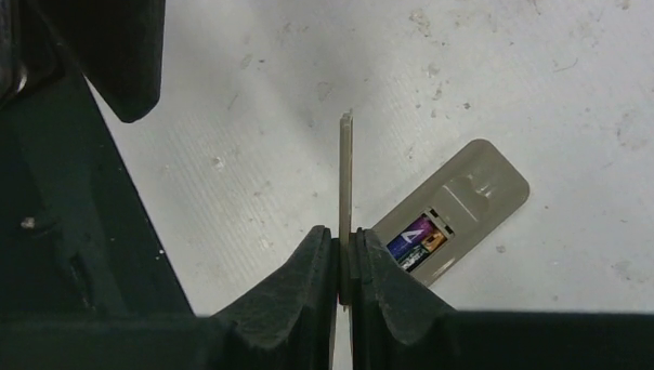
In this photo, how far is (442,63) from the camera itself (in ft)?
1.013

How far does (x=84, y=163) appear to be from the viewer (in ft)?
1.106

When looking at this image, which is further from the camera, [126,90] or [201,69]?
[201,69]

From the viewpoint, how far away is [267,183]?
12.45 inches

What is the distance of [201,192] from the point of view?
1.058ft

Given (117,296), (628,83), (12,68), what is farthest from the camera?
(117,296)

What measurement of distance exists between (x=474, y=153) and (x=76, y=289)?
0.910ft

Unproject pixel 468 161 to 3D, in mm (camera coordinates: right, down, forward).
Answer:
(86, -14, 280)

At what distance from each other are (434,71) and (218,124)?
0.151m

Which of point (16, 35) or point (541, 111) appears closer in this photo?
point (16, 35)

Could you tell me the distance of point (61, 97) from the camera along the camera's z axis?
0.346m

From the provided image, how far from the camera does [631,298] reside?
0.274 m

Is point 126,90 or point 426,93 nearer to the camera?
point 126,90

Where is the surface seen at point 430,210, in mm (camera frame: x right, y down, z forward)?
(62, 15, 278)

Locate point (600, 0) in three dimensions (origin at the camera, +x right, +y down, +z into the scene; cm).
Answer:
(18.1, -12.2, 29.8)

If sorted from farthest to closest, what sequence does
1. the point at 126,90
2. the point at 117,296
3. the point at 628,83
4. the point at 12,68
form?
the point at 117,296 > the point at 628,83 > the point at 126,90 > the point at 12,68

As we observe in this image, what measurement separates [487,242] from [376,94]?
120mm

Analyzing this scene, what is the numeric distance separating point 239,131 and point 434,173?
0.440 ft

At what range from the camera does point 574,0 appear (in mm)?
301

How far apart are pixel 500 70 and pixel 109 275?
295 millimetres

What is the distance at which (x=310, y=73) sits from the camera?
0.321m

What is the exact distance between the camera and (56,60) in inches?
13.59

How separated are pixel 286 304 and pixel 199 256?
0.245m
